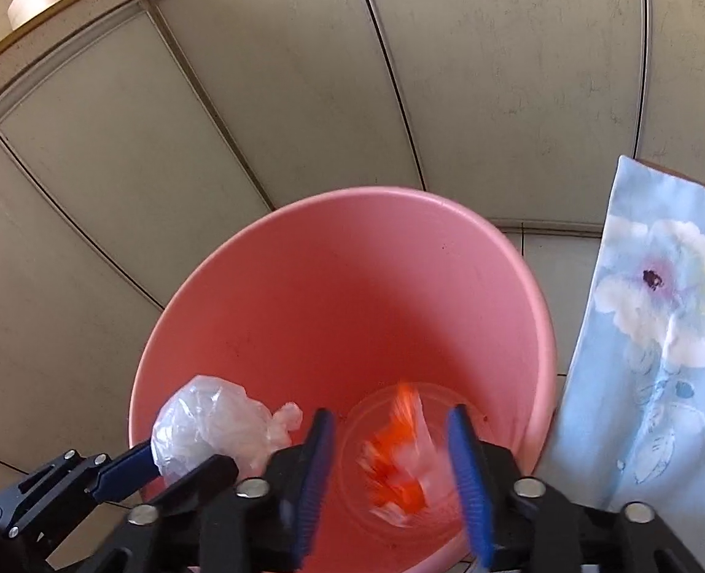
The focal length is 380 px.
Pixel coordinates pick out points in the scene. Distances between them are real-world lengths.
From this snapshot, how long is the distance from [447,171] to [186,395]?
640mm

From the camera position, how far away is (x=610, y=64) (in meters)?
0.386

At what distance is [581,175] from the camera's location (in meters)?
0.567

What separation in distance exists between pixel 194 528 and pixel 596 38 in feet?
2.069

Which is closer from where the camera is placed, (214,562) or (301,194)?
(214,562)

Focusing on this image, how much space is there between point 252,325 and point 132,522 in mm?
207

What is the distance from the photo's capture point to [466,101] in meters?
0.543

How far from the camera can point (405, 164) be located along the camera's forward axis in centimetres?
69.1

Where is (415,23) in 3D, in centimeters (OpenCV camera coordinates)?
(8.1, -39.3, 45.7)

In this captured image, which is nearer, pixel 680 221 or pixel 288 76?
pixel 680 221

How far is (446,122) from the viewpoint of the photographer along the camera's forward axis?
23.15 inches

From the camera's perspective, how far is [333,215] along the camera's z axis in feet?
0.792

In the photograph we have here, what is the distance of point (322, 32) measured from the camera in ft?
1.665

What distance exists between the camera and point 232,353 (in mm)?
256

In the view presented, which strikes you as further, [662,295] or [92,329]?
[92,329]

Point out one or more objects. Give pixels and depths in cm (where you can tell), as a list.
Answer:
- blurred orange-and-white wrapper (398, 467)
- crumpled clear plastic bag (214, 430)
- round pink plastic bucket (327, 258): 26.3 cm

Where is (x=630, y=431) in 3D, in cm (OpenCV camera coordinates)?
(10.0, 5.1, 10.3)

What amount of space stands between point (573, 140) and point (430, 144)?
0.253 meters
